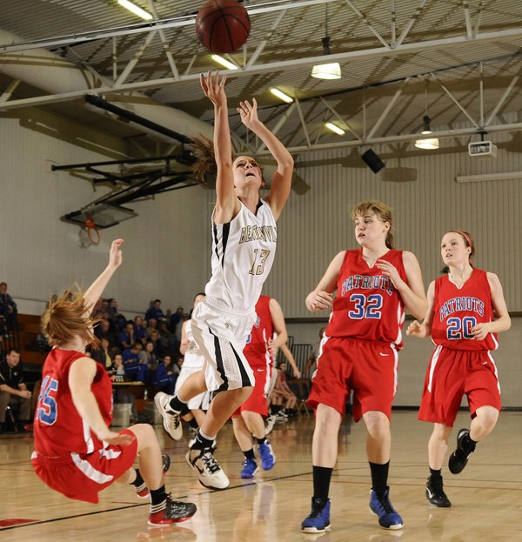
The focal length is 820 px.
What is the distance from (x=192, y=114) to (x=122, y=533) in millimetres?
17042

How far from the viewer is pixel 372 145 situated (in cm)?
2242

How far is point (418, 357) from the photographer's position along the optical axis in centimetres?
2277

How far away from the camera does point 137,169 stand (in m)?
20.6

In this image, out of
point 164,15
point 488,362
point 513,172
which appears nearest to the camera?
point 488,362

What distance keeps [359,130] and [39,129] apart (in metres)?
8.44

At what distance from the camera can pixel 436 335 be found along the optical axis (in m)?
5.38

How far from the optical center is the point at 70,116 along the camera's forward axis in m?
19.2

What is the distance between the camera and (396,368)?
4.54 meters

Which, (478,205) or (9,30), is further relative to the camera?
(478,205)

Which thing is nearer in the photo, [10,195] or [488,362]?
[488,362]

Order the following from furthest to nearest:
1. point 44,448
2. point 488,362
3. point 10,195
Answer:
point 10,195, point 488,362, point 44,448

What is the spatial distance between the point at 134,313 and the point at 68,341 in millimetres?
17050

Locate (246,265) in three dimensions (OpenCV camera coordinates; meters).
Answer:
(-0.08, -0.03, 4.56)

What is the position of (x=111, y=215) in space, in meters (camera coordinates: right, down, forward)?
(-3.52, -1.31, 19.28)

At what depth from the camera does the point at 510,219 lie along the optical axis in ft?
70.4

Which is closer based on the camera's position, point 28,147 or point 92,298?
point 92,298

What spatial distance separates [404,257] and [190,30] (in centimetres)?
1162

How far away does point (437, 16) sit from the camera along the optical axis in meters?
15.3

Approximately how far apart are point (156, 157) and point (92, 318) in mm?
15793

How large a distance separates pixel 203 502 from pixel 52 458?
62.1 inches

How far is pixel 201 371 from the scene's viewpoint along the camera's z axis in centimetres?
503

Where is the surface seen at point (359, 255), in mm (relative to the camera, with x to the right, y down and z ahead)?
(567, -90, 4691)
